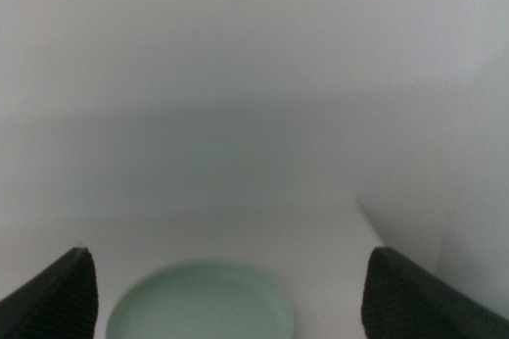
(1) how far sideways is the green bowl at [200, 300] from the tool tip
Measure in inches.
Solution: 0.5 inches to the left or so.
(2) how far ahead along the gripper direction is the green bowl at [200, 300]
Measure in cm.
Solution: 32.2 centimetres more.
